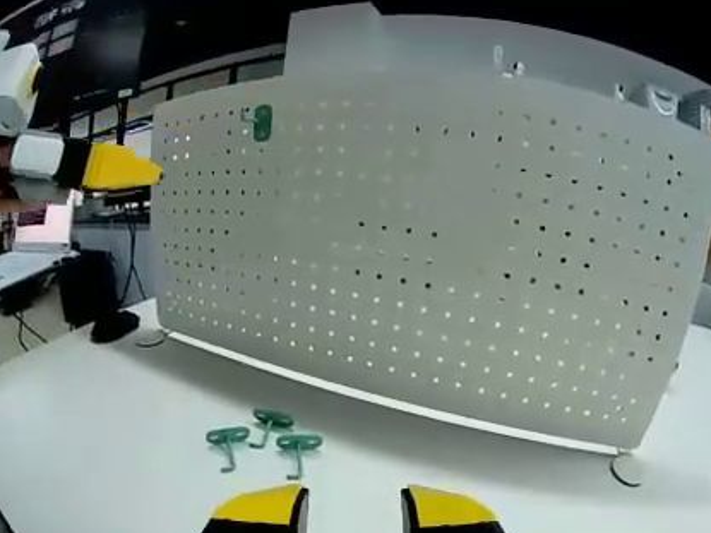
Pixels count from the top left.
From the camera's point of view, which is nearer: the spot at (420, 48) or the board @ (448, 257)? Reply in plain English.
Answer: Looking at the spot at (420, 48) and the board @ (448, 257), the camera sits closer to the board @ (448, 257).
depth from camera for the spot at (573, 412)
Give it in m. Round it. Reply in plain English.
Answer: The picture puts the spot at (573, 412) at a depth of 0.32 m.
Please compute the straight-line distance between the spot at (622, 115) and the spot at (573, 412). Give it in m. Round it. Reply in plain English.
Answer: Measured in 3D, the distance from the spot at (622, 115) to the spot at (573, 412) is 0.31 m.
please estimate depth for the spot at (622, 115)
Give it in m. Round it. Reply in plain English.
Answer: Measured from the camera, the spot at (622, 115) is 0.26 m away.
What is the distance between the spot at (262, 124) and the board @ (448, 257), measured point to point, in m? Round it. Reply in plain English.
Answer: The Euclidean distance from the spot at (262, 124) to the board @ (448, 257) measures 0.26 m.
